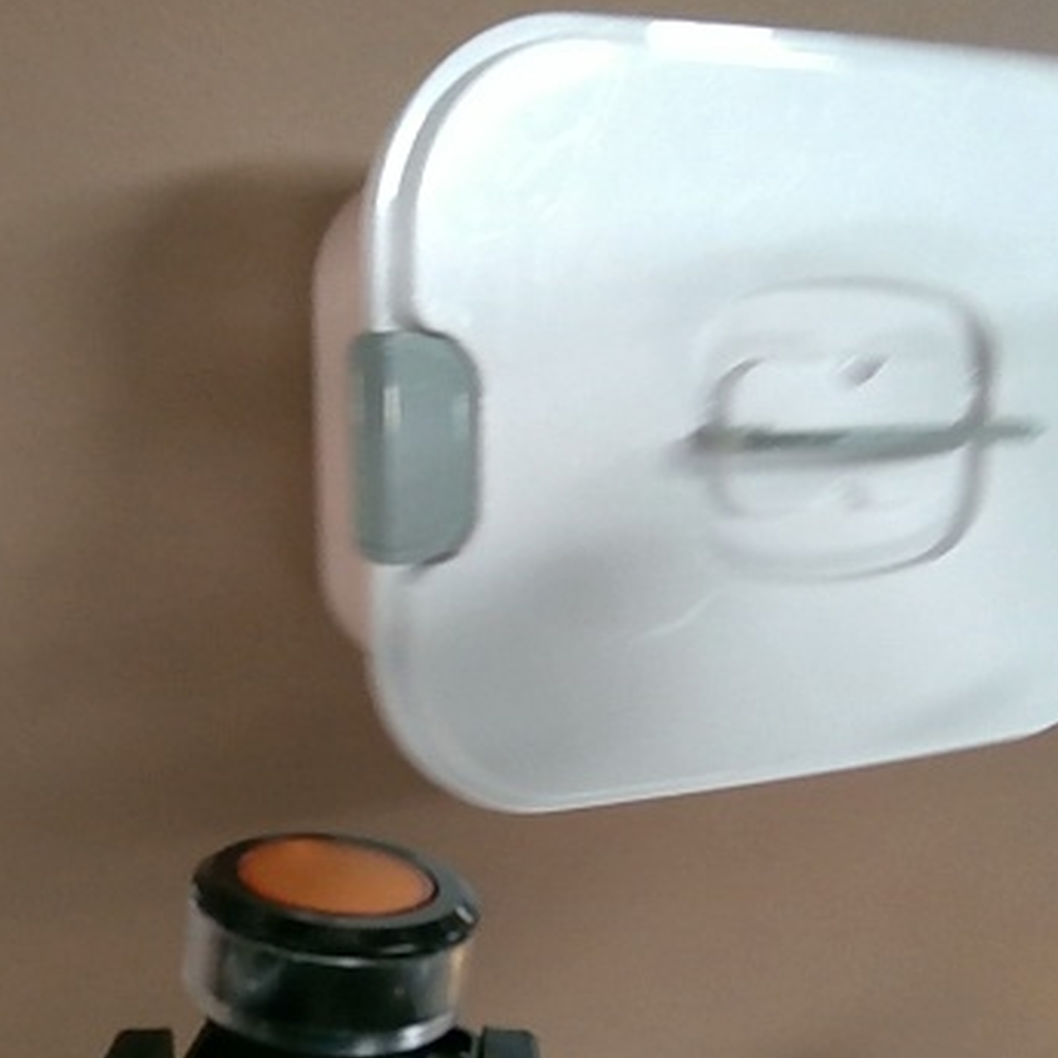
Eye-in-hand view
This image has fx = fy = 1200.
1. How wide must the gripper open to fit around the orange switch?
33 mm
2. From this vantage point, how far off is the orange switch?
136 mm
